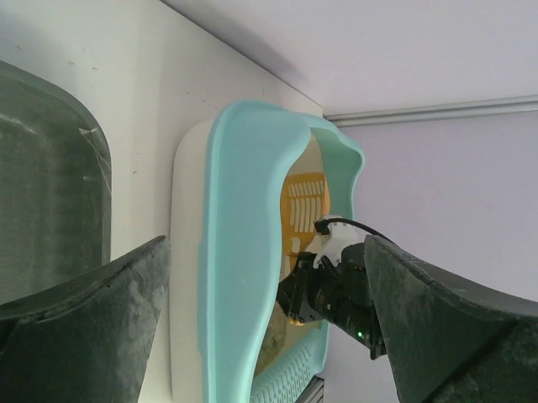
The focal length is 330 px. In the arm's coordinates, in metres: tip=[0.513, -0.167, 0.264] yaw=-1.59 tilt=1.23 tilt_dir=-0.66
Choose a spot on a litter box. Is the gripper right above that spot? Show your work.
Litter box: pixel (236, 159)
Going straight down, the gripper lands at: (19, 221)
Gap right in the image ≈ 0.160 m
Gap up in the image ≈ 0.060 m
Image right, in the arm's axes = (cos(yaw), sin(yaw)) = (cos(-1.59), sin(-1.59)) = (-0.019, -1.000)
Image up, in the arm's axes = (-sin(yaw), cos(yaw)) = (1.000, -0.019)
Move = gap right * image right + gap up * image up = 0.160 * (-0.019, -1.000) + 0.060 * (1.000, -0.019) = (0.057, -0.161) m
New position = tip + move = (0.513, -0.167) + (0.057, -0.161) = (0.570, -0.328) m
Length of the move = sqrt(0.057^2 + (-0.161)^2) = 0.171 m
Lined up (within 0.02 m)? 0.171 >= 0.02, so no
